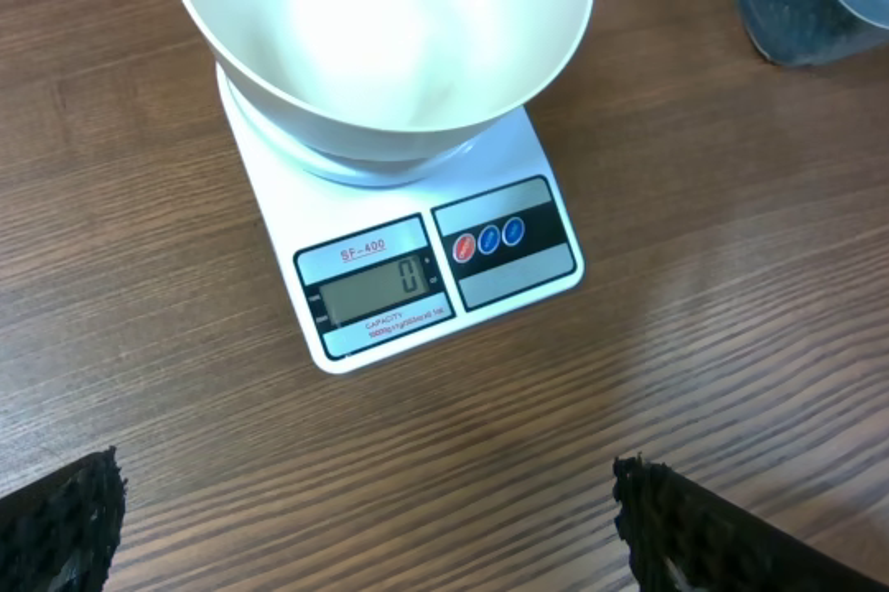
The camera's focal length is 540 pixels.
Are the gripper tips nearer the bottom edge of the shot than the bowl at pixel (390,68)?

Yes

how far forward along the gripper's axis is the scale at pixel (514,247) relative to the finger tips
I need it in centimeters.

18.9 cm

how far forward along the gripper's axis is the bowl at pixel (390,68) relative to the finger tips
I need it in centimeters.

21.6 cm

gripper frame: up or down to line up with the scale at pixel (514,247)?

Down

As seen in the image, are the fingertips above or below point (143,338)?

Below

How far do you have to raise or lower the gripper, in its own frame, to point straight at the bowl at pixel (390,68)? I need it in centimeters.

Up by 5.8 cm

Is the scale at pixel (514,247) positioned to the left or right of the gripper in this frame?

Right

